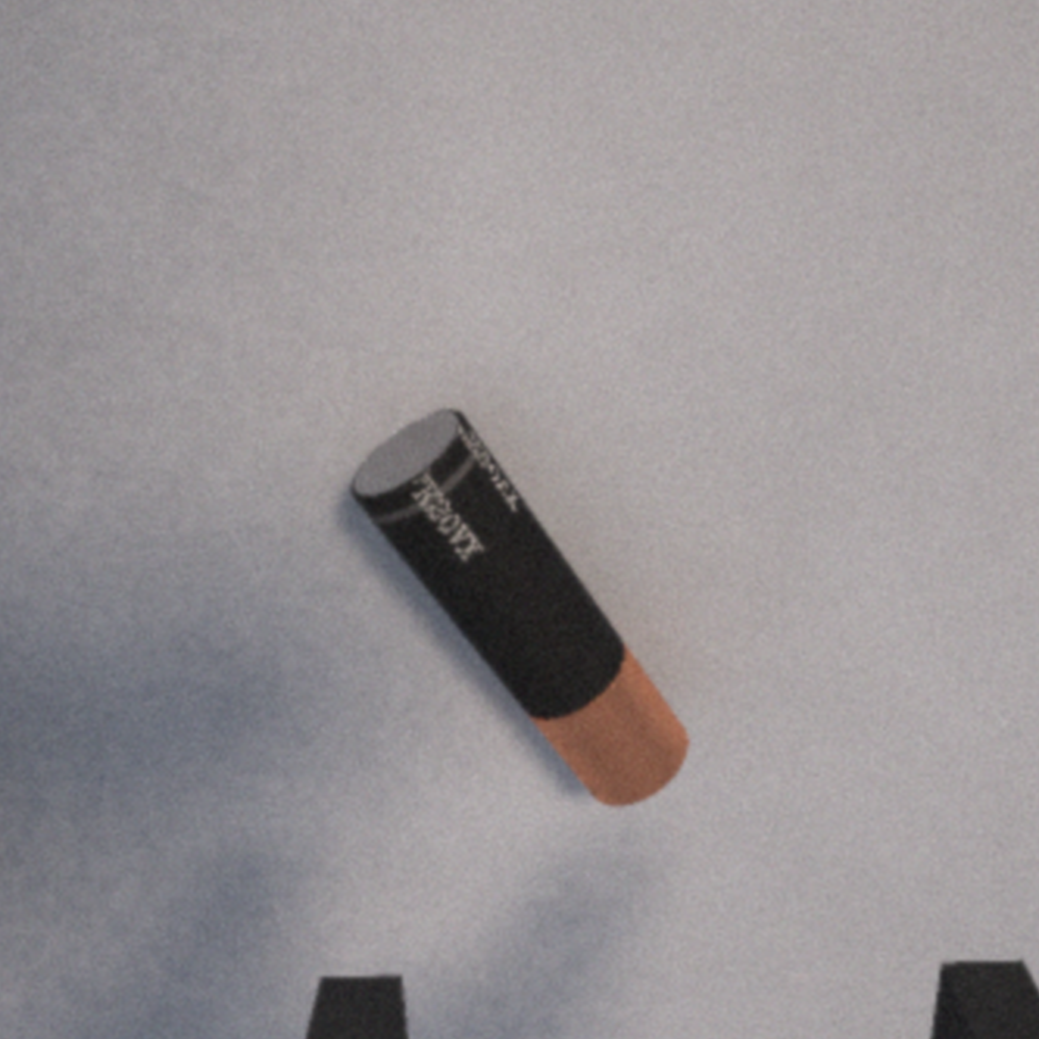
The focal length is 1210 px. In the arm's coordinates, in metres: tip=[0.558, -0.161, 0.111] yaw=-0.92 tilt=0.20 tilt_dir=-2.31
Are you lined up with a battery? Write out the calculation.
Battery: at (519, 606)
Spot straight below the gripper: (602, 561)
Gap right in the image ≈ -0.013 m
Gap up in the image ≈ 0.005 m, after correcting for the viewing angle (in raw pixels, the point is below the landing spot)
Image right, in the arm's axes = (cos(yaw), sin(yaw)) = (cos(-0.92), sin(-0.92)) = (0.606, -0.796)
Image up, in the arm's axes = (-sin(yaw), cos(yaw)) = (0.796, 0.606)
Move = gap right × image right + gap up × image up = -0.013 × (0.606, -0.796) + 0.005 × (0.796, 0.606) = (-0.004, 0.013) m
Goal = tip + move = (0.558, -0.161) + (-0.004, 0.013) = (0.554, -0.148) m
Length of the move = √((-0.004)² + 0.013²) = 0.014 m
Lined up (within 0.02 m)? 0.014 < 0.02, so yes
